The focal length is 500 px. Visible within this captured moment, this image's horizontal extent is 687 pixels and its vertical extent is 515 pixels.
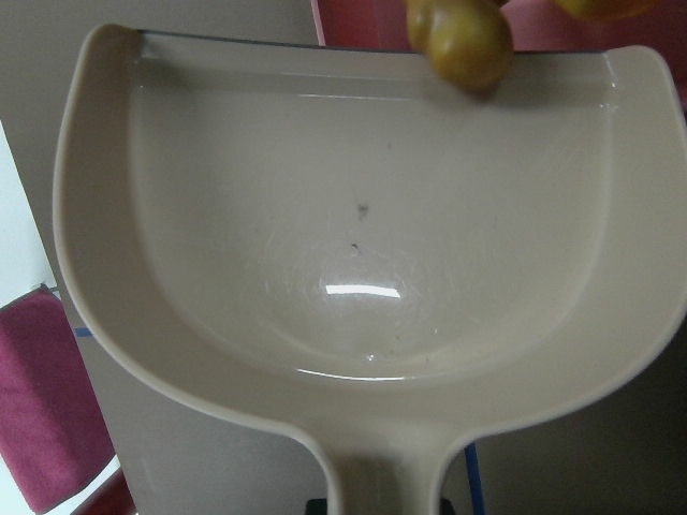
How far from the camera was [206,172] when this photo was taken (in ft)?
0.711

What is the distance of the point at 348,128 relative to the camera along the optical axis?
0.729ft

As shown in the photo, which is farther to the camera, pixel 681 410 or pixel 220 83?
pixel 681 410

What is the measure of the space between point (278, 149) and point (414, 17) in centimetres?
7.8

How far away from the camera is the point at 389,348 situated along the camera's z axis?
0.660 feet

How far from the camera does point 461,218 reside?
0.215 m

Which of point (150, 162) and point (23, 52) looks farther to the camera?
point (23, 52)

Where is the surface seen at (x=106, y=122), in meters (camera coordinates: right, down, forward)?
(-0.099, -0.058, 0.208)

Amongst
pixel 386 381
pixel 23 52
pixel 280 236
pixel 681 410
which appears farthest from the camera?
pixel 23 52

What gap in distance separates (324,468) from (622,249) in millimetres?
147

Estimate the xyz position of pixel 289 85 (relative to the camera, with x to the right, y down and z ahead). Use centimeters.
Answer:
(-2.5, -7.9, 22.4)

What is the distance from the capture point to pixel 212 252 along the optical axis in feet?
0.688

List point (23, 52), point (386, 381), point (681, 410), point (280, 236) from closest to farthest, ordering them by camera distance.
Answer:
point (386, 381)
point (280, 236)
point (681, 410)
point (23, 52)

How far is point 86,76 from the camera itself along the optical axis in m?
0.203

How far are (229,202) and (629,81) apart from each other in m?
0.184

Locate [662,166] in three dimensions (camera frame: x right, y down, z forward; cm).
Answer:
(12.8, -3.8, 20.0)

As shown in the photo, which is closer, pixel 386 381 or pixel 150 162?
pixel 386 381

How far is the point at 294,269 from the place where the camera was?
20.9cm

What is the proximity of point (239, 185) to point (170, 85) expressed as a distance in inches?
2.25

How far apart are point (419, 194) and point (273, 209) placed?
0.063 metres

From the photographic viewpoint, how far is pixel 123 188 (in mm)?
208

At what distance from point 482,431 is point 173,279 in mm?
131

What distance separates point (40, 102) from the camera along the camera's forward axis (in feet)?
1.542
